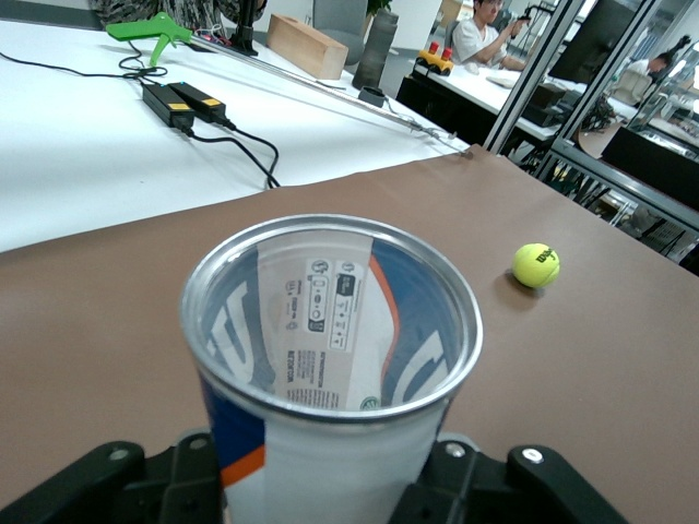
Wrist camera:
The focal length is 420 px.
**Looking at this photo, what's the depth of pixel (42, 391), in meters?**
0.315 m

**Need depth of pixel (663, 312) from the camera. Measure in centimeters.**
75.2 cm

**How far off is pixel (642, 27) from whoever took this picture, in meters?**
1.325 m

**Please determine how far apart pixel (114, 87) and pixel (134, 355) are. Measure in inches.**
24.1 in

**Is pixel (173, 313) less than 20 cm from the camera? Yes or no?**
No

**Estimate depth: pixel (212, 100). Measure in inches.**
30.3 in

